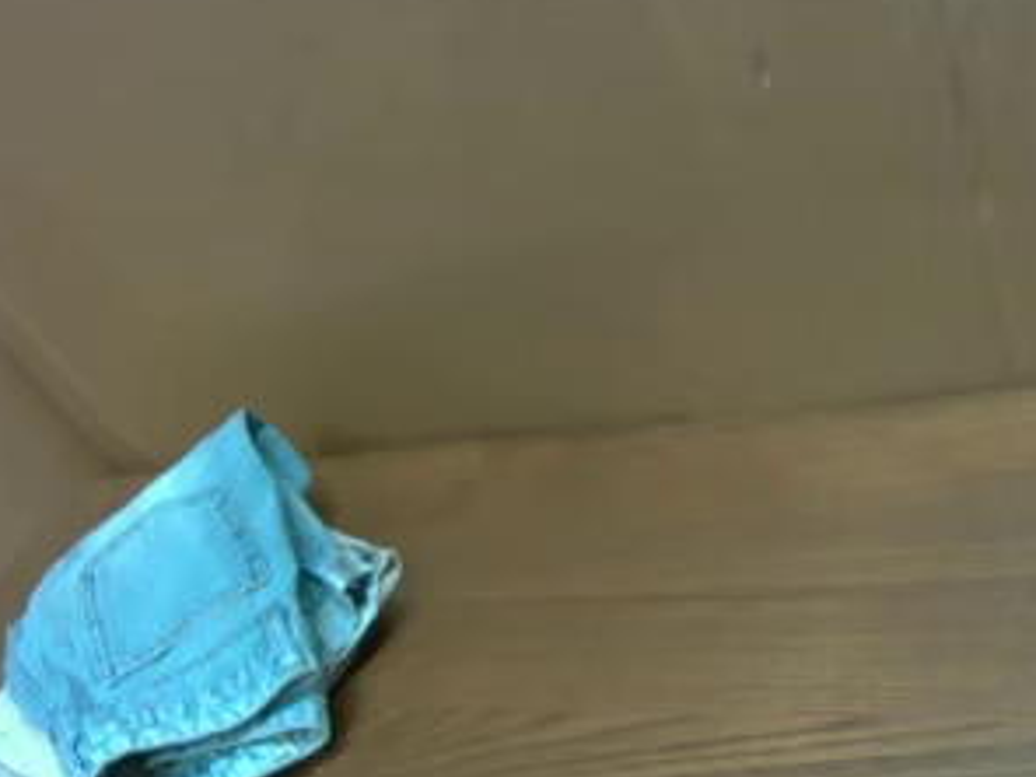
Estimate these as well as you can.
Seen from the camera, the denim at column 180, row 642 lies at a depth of 77 centimeters.
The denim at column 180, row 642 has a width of 23 centimeters.
